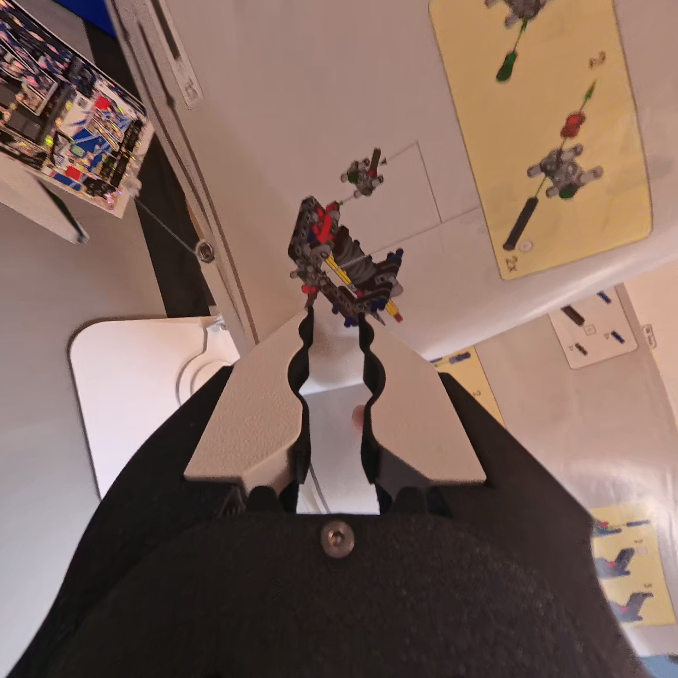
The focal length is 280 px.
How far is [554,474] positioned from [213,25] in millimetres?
287

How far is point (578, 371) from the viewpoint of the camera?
14.6 cm

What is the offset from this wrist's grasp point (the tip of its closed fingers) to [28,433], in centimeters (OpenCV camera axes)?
(-22.2, 8.2, 5.0)

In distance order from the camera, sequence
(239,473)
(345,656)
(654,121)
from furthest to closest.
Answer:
(654,121) > (239,473) > (345,656)

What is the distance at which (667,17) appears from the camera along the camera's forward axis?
9.8cm

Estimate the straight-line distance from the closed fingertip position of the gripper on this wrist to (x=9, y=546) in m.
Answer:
0.26

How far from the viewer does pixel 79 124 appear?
278 mm

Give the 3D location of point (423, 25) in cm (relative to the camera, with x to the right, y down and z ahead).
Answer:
(3.4, -12.8, 11.6)

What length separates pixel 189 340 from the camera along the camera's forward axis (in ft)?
1.00

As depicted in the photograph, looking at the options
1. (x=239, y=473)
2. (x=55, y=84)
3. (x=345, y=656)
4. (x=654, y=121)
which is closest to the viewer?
(x=345, y=656)

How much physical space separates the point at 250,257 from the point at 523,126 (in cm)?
13.8

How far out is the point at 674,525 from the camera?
0.16 m

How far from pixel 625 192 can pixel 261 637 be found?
17.5cm

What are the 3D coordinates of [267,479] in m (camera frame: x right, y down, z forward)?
(-0.017, 0.033, 0.066)

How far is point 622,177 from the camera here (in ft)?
0.36

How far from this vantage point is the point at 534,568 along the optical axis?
0.05 metres

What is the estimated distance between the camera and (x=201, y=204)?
0.524 feet

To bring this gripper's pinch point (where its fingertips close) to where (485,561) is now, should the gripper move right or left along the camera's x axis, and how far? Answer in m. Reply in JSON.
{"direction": "right", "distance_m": 0.024}

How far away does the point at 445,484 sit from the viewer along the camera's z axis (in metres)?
0.06

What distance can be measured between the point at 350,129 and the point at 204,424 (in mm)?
139

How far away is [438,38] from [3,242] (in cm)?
31.7

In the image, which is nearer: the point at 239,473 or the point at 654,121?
the point at 239,473

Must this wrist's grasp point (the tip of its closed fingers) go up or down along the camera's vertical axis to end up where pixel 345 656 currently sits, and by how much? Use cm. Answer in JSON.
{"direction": "down", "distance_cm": 5.7}

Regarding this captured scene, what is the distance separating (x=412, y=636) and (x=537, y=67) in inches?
6.92

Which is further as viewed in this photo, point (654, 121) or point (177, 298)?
point (177, 298)

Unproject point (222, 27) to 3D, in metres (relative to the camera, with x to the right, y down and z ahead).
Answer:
(-0.056, -0.149, 0.136)

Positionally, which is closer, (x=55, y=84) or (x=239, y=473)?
(x=239, y=473)
